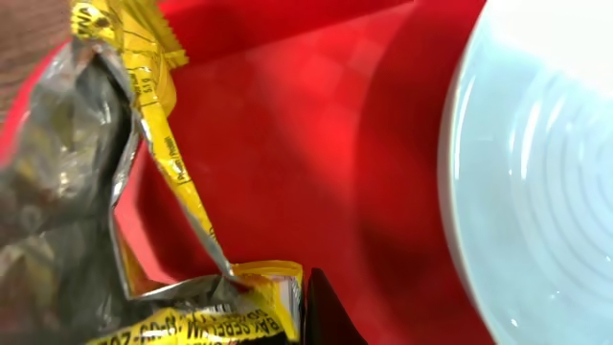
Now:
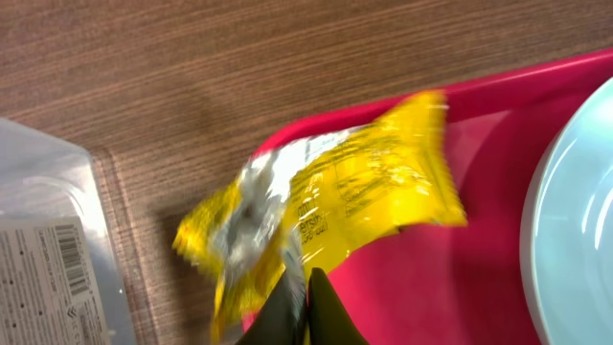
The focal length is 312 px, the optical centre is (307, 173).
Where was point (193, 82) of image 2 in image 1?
out of view
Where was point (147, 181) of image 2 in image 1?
out of view
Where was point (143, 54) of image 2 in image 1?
out of view
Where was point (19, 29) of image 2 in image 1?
out of view
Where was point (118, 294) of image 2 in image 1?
out of view
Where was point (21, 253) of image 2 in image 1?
out of view
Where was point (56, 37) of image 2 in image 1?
out of view
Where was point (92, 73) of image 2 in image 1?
out of view
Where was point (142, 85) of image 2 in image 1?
out of view
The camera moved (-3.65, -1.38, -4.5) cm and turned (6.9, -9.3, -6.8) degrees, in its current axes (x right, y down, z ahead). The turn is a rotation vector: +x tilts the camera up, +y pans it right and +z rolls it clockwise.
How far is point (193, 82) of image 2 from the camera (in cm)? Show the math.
Same point in image 1: out of view, so can't triangulate
Depth by eye ≈ 16.1 cm
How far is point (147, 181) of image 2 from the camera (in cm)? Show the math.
Same point in image 1: out of view, so can't triangulate
Depth by eye ≈ 15.6 cm
